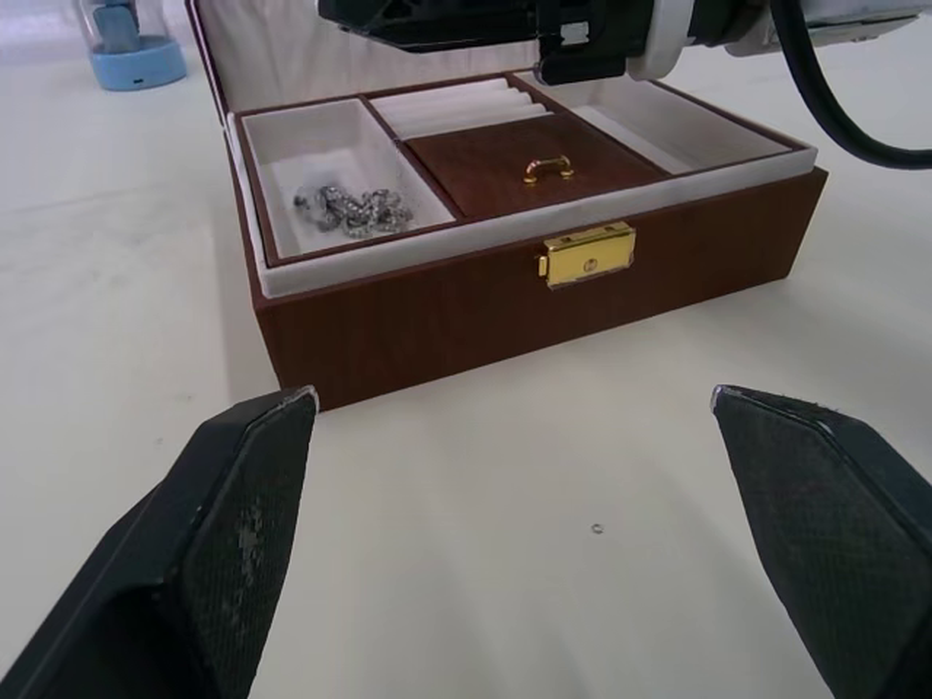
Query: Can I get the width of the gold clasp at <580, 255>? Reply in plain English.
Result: Width-wise, the gold clasp at <580, 255> comes in at 17 mm.
